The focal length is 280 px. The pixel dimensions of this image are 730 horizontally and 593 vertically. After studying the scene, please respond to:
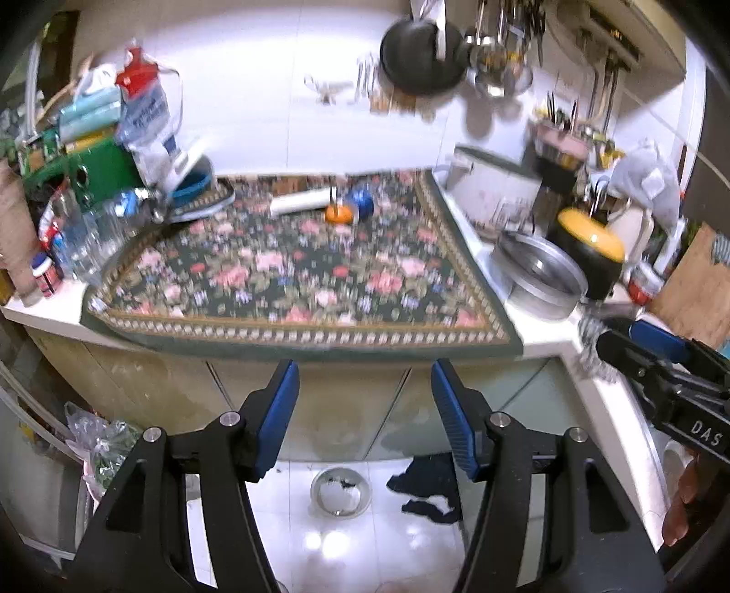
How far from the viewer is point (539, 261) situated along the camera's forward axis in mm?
532

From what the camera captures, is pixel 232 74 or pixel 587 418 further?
pixel 232 74

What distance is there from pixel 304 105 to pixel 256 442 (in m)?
0.757

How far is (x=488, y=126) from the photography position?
0.657 m

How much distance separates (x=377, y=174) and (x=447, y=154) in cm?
21.9

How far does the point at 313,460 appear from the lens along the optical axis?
0.821 meters

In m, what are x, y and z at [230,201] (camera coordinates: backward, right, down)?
(-0.620, -0.343, -0.232)

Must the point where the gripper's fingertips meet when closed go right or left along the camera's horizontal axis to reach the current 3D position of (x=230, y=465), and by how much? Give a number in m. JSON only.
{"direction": "left", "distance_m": 0.033}

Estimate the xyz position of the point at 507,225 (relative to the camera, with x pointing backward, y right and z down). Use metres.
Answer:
(-0.582, 0.331, -0.161)

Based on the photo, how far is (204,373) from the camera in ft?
1.296

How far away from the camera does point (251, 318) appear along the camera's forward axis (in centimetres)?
36.3

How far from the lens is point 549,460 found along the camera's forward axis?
0.057 m

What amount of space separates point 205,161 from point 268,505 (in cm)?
110.2

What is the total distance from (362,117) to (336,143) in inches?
4.04

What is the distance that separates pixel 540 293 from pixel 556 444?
1.421 ft

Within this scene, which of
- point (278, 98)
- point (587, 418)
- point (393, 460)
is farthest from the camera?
point (393, 460)

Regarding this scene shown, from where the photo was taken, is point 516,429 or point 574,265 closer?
point 516,429

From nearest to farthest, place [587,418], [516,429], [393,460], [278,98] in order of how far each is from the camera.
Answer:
[516,429] < [587,418] < [278,98] < [393,460]

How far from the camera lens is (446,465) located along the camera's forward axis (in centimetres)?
86.4

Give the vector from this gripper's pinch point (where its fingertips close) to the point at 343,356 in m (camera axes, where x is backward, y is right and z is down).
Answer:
(-0.223, -0.028, 0.046)

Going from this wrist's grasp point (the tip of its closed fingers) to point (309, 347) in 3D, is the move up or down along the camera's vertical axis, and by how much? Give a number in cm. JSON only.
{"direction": "down", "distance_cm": 3.4}

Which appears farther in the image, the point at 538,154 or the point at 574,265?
the point at 538,154

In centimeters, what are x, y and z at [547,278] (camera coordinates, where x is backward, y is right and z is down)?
(-50.1, 38.5, -3.3)

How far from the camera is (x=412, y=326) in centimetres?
39.4

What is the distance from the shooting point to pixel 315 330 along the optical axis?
36.6 centimetres

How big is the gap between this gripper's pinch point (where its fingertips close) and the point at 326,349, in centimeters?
22.7

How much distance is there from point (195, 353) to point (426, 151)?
0.747 metres
